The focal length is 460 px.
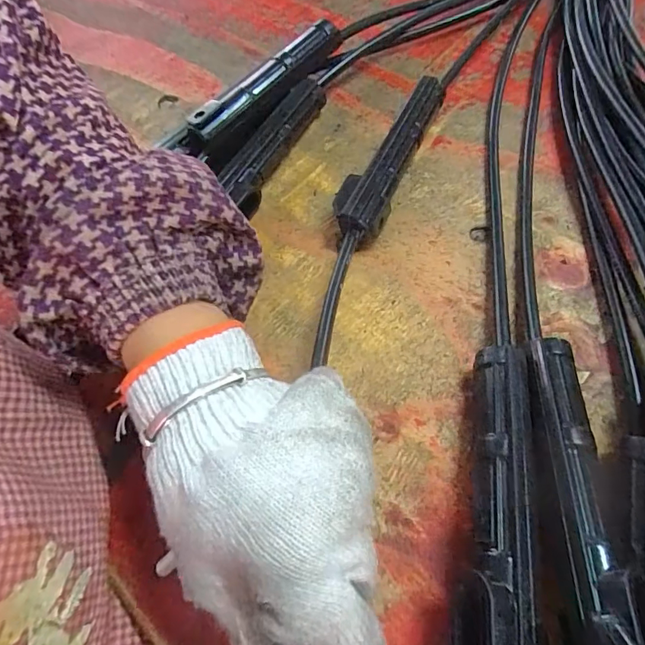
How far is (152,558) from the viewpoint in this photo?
26.4 centimetres

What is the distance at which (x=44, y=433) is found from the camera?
233 millimetres

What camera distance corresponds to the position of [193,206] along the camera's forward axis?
0.704 feet

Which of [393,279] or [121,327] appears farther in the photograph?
[393,279]

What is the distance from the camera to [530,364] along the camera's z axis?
0.246 metres

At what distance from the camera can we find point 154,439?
18.7 cm

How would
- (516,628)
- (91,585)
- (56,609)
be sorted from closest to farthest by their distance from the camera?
(516,628) → (56,609) → (91,585)

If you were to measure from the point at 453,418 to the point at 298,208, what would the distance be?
19.4 centimetres

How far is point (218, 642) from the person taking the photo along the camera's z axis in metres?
0.245

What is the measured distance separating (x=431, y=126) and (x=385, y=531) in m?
0.300

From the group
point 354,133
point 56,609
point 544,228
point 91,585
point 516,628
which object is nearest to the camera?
point 516,628

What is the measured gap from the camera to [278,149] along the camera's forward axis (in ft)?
1.178

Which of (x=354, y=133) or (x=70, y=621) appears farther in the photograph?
(x=354, y=133)

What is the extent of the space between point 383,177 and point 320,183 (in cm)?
6.5

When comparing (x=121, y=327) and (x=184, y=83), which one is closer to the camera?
(x=121, y=327)

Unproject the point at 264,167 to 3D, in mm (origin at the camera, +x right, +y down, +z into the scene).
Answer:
(-43, -122, 353)

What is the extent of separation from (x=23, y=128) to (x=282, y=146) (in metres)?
0.189

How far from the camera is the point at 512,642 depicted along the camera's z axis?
0.183 meters

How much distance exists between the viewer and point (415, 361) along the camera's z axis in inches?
11.20

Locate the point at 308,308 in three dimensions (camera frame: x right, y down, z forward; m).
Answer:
(-0.008, -0.011, 0.313)

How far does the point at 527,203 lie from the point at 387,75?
18.6 cm

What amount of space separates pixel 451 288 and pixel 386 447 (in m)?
0.114

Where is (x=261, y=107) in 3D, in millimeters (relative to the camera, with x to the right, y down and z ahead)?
(-46, -170, 351)
